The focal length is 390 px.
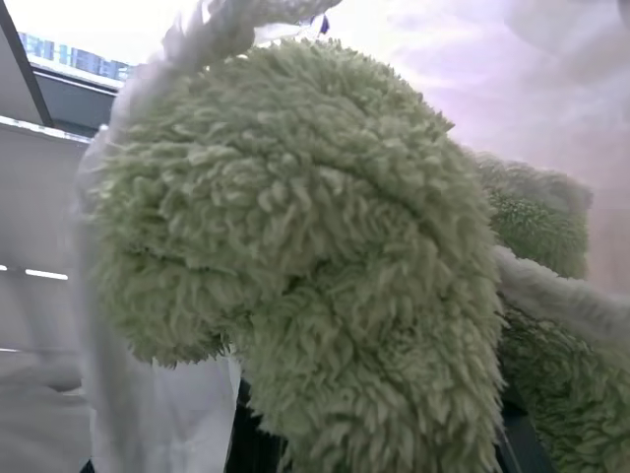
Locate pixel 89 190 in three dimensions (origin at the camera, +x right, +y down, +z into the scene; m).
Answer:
(-0.038, -0.008, 0.066)

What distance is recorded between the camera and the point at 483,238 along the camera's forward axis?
0.06 metres

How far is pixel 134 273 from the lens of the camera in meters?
0.06

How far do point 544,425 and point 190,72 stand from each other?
99mm

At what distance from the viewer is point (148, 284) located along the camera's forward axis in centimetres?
6.1

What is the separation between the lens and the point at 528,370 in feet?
0.26

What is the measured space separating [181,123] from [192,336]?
1.33 inches

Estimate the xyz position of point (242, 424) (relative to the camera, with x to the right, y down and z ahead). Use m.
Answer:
(-0.011, 0.031, 0.063)

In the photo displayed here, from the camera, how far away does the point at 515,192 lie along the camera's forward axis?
11.0 centimetres

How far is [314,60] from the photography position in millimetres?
62

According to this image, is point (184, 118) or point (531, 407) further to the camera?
point (531, 407)

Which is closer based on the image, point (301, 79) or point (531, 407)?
point (301, 79)

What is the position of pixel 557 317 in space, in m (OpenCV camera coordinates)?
(0.045, 0.015, 0.069)

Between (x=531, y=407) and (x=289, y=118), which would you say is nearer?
(x=289, y=118)

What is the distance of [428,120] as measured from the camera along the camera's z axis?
0.06 m

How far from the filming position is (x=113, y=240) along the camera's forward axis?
0.204 feet

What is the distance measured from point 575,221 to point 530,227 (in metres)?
0.01

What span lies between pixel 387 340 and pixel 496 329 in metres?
0.02

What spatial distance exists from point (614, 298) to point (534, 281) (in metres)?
0.01

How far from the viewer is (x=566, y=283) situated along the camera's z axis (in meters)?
0.07
